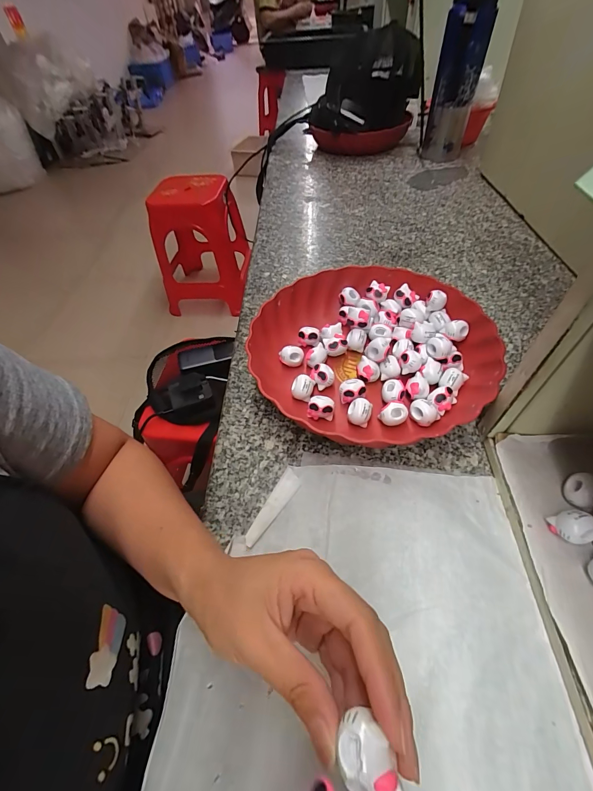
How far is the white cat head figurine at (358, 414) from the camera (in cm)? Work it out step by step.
Opposite edges: (360, 397), (360, 427)
Physical size ≈ 2.9 cm
Apparent size = 427 - 397 = 30 px
Focal length ≈ 340 px
Depth = focal length * physical size / apparent size = 340 * 2.9 / 30 = 32.9 cm
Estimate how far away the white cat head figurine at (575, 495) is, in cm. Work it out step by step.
Opposite edges: (580, 472), (581, 510)
Physical size ≈ 2.7 cm
Apparent size = sqrt((581 - 580)^2 + (510 - 472)^2) = 38 px
Depth = focal length * physical size / apparent size = 340 * 2.7 / 38 = 24.2 cm
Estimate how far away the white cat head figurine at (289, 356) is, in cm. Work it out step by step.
Opposite edges: (278, 356), (304, 356)
Physical size ≈ 2.8 cm
Apparent size = 304 - 278 = 26 px
Depth = focal length * physical size / apparent size = 340 * 2.8 / 26 = 36.6 cm
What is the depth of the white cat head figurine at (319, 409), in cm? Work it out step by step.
Opposite edges: (307, 408), (334, 408)
Physical size ≈ 2.6 cm
Apparent size = 334 - 307 = 27 px
Depth = focal length * physical size / apparent size = 340 * 2.6 / 27 = 32.7 cm
